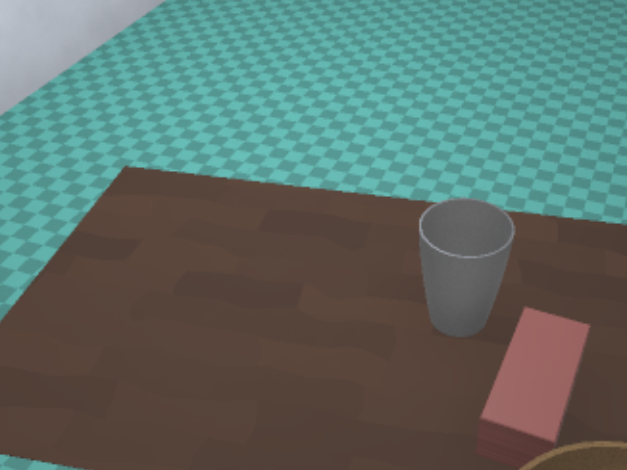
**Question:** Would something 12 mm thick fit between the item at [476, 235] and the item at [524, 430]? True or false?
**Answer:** True.

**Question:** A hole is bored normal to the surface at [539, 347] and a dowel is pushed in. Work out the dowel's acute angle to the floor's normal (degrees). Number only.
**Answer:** 0

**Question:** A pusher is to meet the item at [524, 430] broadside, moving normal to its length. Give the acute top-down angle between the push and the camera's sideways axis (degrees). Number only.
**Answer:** 30

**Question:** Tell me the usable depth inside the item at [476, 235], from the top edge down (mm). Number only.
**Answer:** 82

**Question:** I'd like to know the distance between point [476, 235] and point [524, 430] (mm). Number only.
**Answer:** 158

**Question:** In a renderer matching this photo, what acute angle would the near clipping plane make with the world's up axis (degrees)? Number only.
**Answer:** 39

